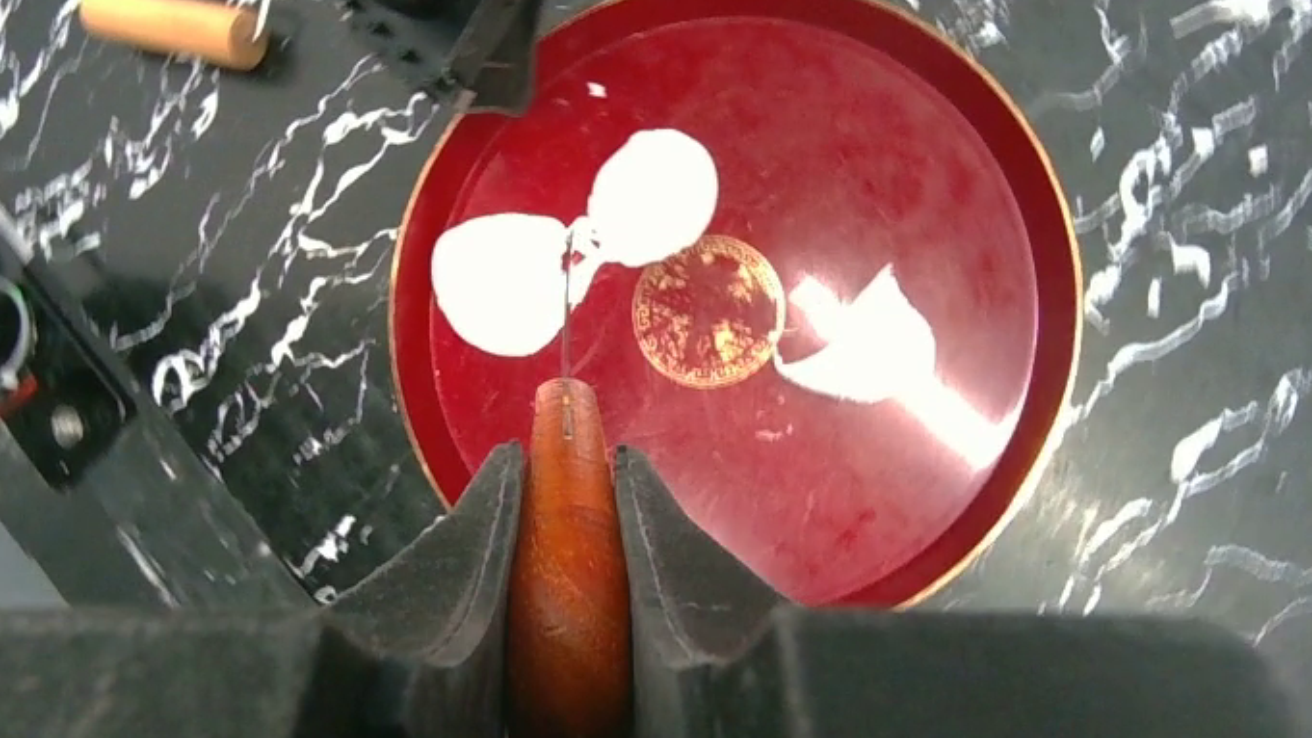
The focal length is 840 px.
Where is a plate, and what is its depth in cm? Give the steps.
Pixel: (823, 359)
Edges: (419, 181), (1074, 365)
Apparent size = sqrt((1074 - 419)^2 + (365 - 181)^2) = 680 px
True size: about 30.0 cm
Depth = focal length * true size / apparent size = 840 * 30.0 / 680 = 37.1 cm
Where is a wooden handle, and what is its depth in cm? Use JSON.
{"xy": [176, 26], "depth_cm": 45.1}
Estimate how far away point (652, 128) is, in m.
0.402
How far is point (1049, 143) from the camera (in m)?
0.358
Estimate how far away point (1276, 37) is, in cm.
33.9
